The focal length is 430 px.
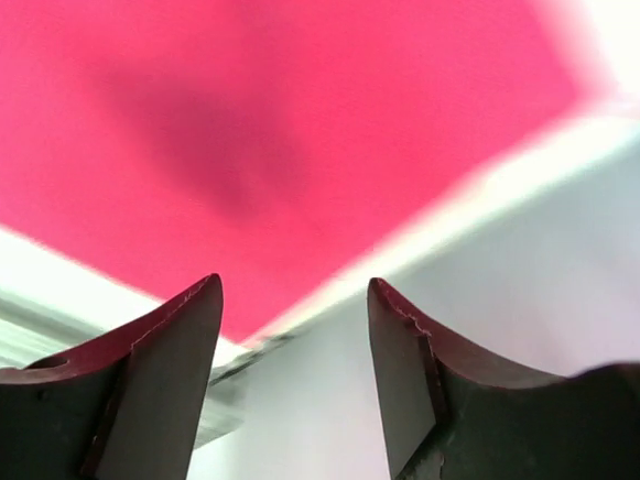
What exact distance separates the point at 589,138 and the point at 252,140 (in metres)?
0.143

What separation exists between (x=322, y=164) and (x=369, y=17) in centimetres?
5.8

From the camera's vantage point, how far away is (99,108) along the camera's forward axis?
15.3cm

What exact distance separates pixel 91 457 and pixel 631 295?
0.271 metres

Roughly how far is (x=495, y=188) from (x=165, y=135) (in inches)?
5.80

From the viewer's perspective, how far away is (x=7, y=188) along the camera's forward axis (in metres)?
0.173

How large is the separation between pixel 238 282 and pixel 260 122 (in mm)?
92

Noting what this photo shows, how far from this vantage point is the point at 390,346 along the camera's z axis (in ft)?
0.362

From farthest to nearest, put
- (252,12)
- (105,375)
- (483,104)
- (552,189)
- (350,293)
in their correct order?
1. (350,293)
2. (552,189)
3. (483,104)
4. (252,12)
5. (105,375)

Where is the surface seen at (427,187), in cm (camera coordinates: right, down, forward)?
(4.7, -2.3, 19.0)

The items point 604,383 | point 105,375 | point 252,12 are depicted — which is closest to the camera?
point 604,383

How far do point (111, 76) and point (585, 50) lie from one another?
0.548ft

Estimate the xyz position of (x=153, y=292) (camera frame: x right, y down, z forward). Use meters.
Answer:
(-0.087, 0.027, 0.224)

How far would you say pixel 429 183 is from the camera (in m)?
0.188

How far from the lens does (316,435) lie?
26.9cm

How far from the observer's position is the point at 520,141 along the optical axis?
0.177 m

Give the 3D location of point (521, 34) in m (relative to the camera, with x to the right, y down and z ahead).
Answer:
(0.069, -0.071, 0.148)

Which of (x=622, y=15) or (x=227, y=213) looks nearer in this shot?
(x=622, y=15)

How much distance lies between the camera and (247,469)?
0.295 metres

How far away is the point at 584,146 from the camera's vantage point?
0.622ft

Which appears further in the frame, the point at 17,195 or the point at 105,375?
the point at 17,195

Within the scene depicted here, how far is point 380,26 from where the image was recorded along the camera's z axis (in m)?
0.143

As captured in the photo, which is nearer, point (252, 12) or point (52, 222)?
point (252, 12)
